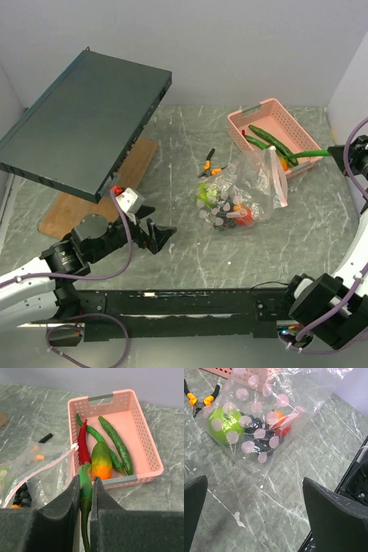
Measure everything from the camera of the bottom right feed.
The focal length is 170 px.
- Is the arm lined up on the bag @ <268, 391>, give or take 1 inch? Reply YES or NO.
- NO.
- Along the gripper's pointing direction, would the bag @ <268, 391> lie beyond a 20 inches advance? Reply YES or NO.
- NO.
